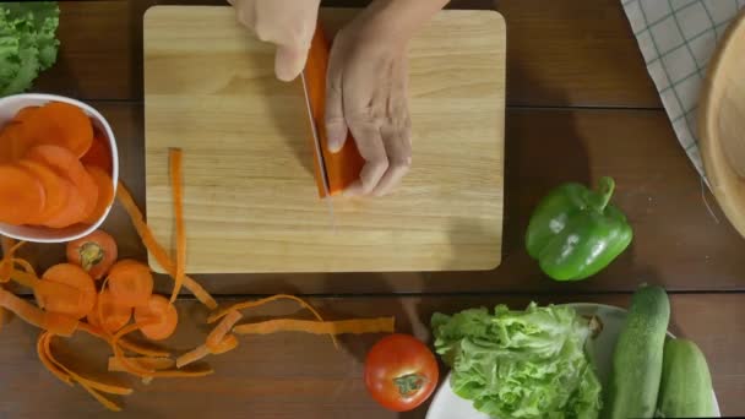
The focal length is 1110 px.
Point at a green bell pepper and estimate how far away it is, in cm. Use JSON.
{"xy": [577, 230], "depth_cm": 100.0}
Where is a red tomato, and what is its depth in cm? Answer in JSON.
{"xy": [401, 373], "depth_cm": 99.2}
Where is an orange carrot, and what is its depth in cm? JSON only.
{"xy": [316, 91], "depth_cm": 100.3}
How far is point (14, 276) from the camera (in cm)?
101.5
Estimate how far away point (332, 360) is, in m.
1.050
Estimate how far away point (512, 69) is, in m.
1.067
